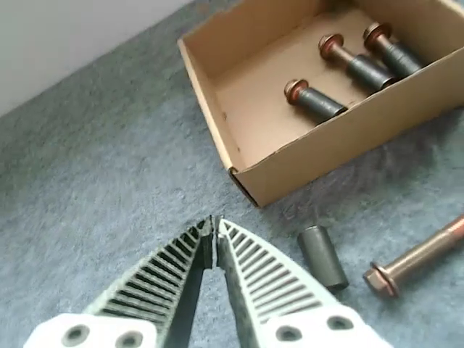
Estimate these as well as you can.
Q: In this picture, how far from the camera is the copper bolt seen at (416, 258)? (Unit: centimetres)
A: 16.5 cm.
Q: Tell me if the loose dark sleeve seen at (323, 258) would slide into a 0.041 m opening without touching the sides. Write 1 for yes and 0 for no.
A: 1
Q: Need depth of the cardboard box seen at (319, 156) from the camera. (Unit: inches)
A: 7.8 in.
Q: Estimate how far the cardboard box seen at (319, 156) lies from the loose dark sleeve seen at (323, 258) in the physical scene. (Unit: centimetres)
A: 6.0 cm.
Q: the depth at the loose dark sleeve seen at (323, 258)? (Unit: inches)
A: 7.0 in.
